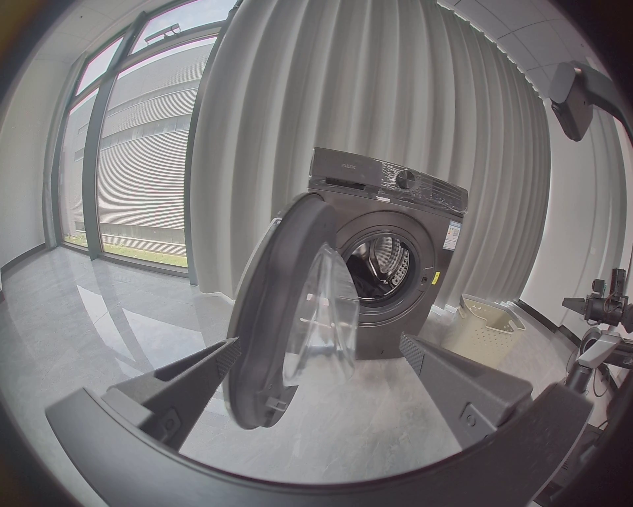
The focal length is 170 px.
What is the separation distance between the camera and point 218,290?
3.476 feet

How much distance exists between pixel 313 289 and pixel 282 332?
85 millimetres

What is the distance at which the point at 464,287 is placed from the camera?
1.156 m

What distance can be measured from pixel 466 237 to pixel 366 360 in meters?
1.112

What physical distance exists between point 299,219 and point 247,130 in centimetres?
86.2

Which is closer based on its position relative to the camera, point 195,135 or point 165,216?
point 195,135

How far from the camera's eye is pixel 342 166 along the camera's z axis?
46.0cm

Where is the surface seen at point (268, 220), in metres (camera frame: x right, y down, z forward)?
(-0.251, -0.172, 0.880)

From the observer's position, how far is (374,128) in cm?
81.4

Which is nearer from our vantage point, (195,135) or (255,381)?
(255,381)

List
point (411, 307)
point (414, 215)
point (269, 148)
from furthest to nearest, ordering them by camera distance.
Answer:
point (269, 148) → point (411, 307) → point (414, 215)

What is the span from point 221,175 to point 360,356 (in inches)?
45.74

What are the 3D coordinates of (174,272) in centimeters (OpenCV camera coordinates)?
(-115.9, 15.8, 115.2)

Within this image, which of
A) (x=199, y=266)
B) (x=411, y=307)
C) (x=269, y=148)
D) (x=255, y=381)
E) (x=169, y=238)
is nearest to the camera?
(x=255, y=381)

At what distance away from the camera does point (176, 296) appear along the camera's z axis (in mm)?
938

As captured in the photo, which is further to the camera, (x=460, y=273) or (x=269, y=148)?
(x=460, y=273)

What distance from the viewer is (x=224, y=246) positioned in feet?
3.021

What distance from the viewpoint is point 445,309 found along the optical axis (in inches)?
47.56

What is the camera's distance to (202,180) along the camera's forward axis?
0.791 meters

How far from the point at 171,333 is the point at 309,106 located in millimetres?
1368

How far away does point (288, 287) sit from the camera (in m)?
0.163

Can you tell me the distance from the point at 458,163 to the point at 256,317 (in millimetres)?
1402

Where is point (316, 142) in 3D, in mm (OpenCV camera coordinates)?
(6, -558, 775)
